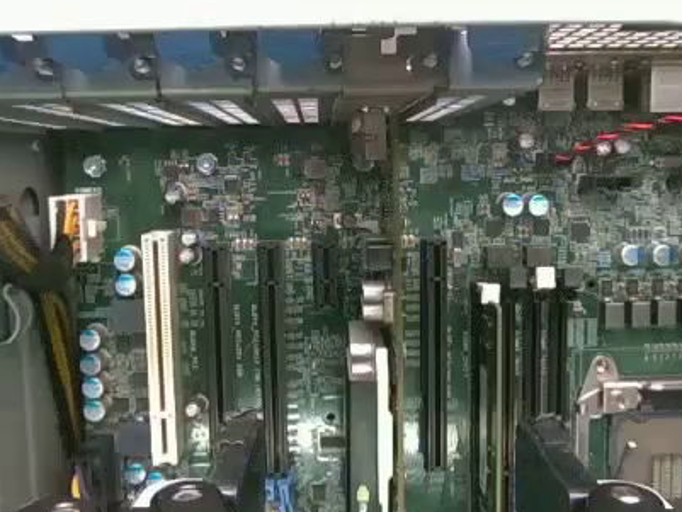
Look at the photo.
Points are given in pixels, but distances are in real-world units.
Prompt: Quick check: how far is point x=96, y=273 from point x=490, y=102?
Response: Between point x=96, y=273 and point x=490, y=102, the distance is 16.1 cm.

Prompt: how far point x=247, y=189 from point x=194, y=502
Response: Going straight from point x=247, y=189 to point x=194, y=502 covers 16.3 cm.

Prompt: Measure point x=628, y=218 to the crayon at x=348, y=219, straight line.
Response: The camera can't see the crayon from here.

